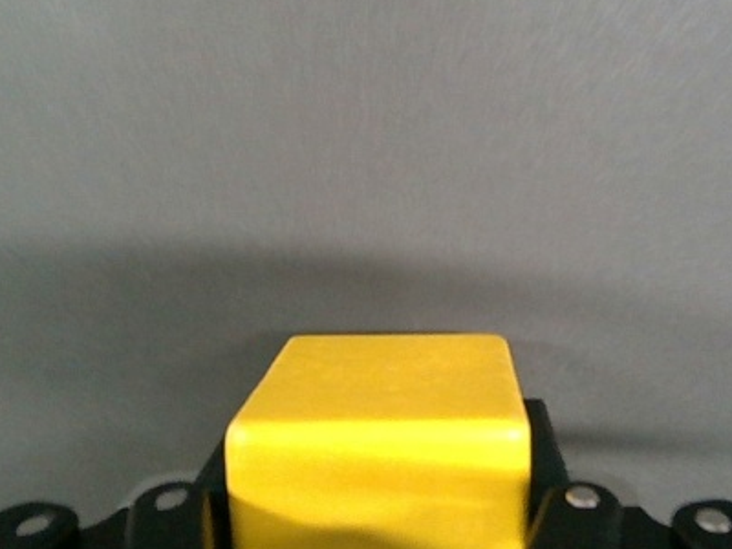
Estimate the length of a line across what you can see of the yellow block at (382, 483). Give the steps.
Actual size ≈ 4.8 cm
Endpoints: (227, 483), (527, 483)
Size in pixels = 527 - 227 = 300 px
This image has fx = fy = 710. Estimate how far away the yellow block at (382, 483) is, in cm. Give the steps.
Depth = focal length · actual size / size in pixels = 710 · 4.8 / 300 = 11.4 cm
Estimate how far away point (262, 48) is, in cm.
17.2
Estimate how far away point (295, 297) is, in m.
0.178
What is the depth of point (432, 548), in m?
0.113
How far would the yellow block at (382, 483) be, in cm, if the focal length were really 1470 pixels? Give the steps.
Depth = focal length · actual size / size in pixels = 1470 · 4.8 / 300 = 23.5 cm
